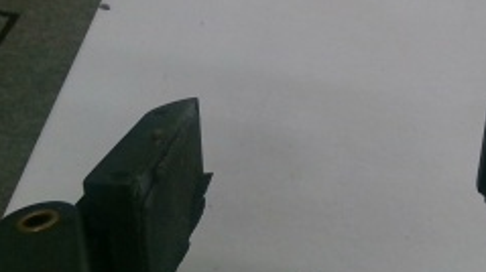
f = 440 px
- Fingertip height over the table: 2 inches
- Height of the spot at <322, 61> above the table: 0 inches
